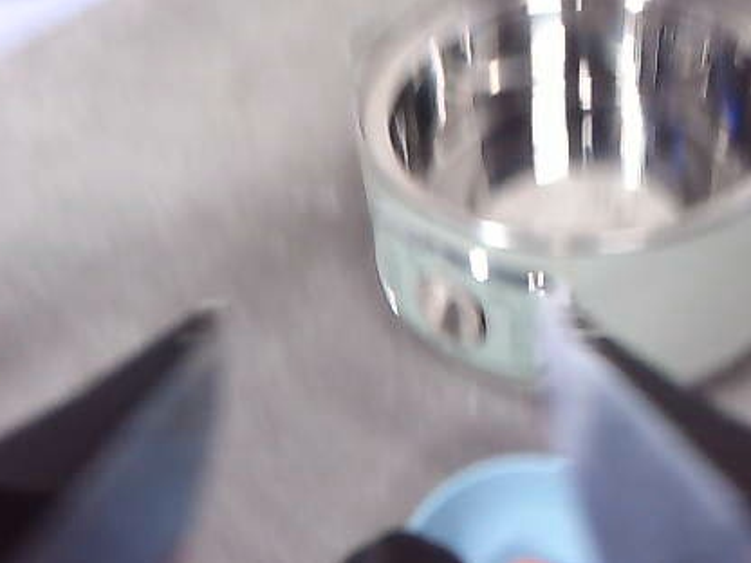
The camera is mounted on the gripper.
1. Vertical misalignment, gripper frame, to the plate at 475,518: how much and which way?
Down 21.1 centimeters
2. How far do the fingertips need to slide left or right to match up with the plate at 475,518?
Right 3.9 centimeters
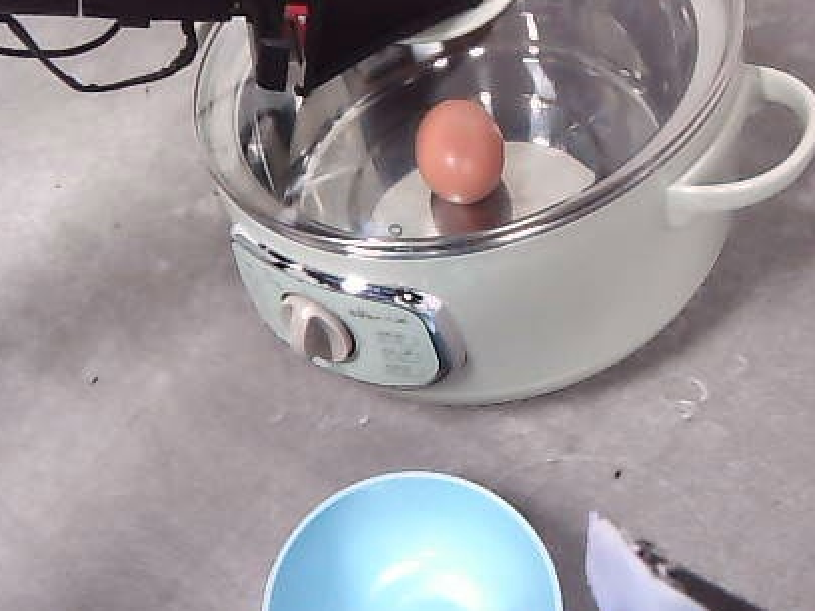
3. Vertical misalignment, gripper frame, to the lid at 593,45: how much and which way?
Up 6.5 centimeters
4. How far do the fingertips need to slide left or right to match up with the steamer at 517,333?
Right 9.7 centimeters
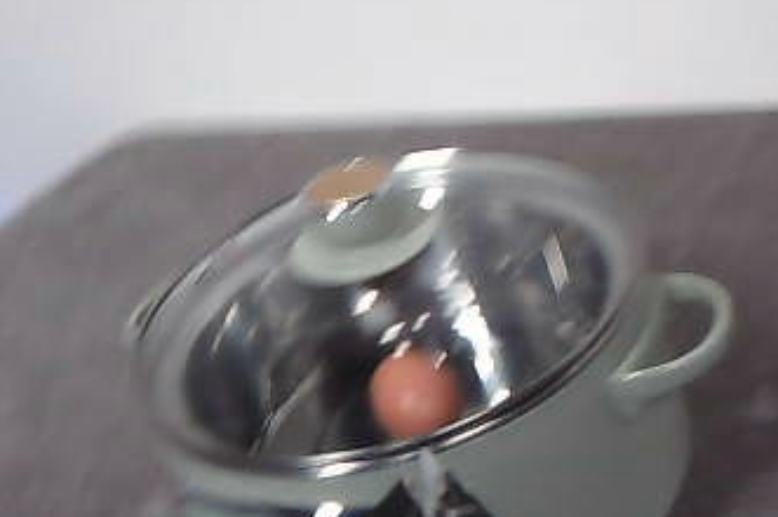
5. How far do the fingertips need to slide left or right to match up with the brown egg at 414,393?
Left 0.6 centimeters
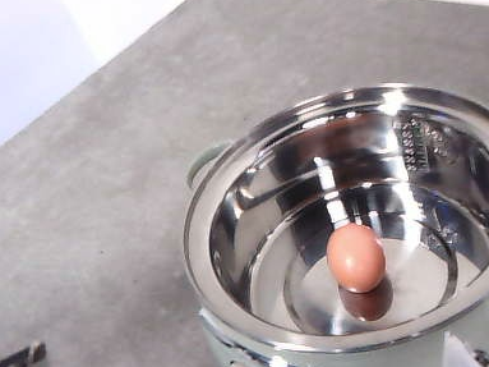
6. How far do the fingertips need to slide left or right to match up with the brown egg at 358,256?
Right 7.5 centimeters
